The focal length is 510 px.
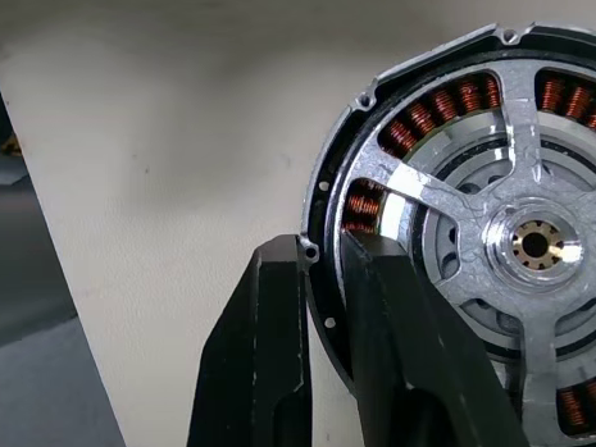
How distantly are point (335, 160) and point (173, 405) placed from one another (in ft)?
0.272

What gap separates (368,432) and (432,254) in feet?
0.114

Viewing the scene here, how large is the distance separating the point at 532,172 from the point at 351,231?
0.034 meters

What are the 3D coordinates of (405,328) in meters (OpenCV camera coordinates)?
(0.014, 0.014, 0.069)

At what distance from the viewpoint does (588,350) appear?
9.6 centimetres

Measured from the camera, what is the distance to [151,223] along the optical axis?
0.140 m

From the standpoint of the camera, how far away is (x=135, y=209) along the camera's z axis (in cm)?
14.0

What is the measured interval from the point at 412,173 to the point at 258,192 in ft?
0.181

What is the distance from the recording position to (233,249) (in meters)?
0.140

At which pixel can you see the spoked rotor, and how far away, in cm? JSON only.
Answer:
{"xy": [524, 150], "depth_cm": 9.2}

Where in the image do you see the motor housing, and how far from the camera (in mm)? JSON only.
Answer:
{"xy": [372, 103], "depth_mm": 99}

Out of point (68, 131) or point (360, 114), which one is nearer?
point (360, 114)

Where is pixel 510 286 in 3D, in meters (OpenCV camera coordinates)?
(0.037, 0.011, 0.093)

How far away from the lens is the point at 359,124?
0.103 meters

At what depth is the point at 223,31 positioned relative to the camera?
14.2 cm

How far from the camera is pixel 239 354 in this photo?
6.7cm

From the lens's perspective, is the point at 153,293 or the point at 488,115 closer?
the point at 488,115

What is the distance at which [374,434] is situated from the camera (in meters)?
0.074

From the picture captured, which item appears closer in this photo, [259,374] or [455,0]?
[259,374]
